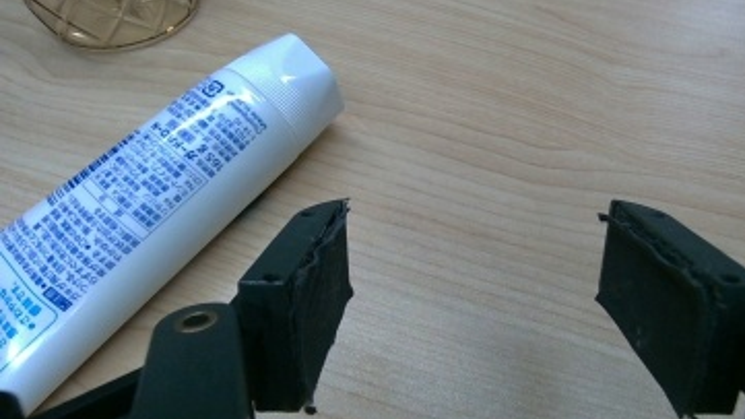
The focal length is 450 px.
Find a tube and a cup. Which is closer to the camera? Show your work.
Tube: at (104, 240), depth ≈ 12.2 cm
Cup: at (114, 1), depth ≈ 19.3 cm
Comparison: 12.2 < 19.3
Closer: tube
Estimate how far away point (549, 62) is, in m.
0.21
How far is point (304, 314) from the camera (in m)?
0.07
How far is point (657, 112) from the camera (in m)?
0.20
